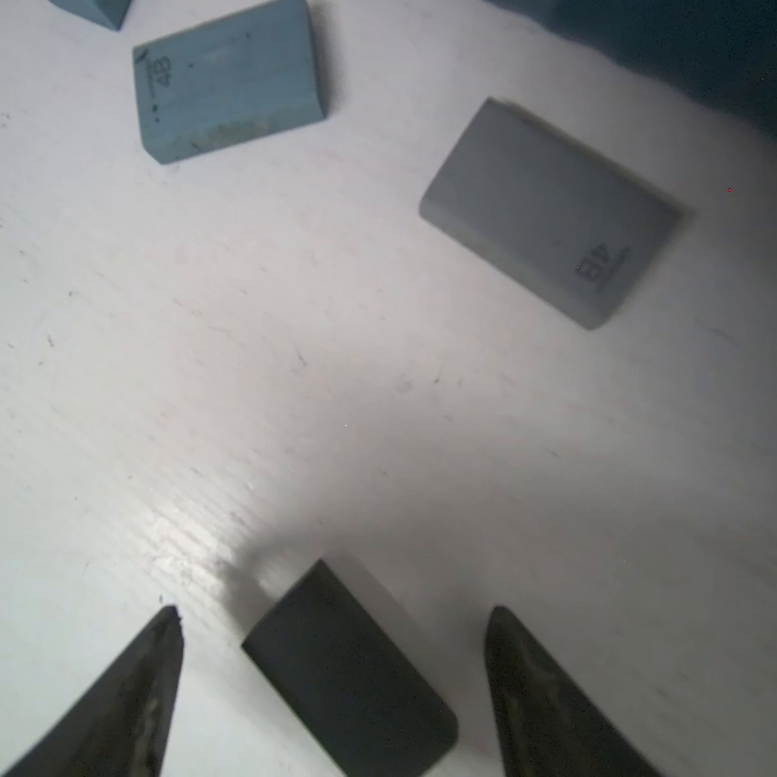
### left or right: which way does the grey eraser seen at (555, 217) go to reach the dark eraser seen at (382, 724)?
left

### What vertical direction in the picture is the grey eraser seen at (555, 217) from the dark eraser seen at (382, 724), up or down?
up

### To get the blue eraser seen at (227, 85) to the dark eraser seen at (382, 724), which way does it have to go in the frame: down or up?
down

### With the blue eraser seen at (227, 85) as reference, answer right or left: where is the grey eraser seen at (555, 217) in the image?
right

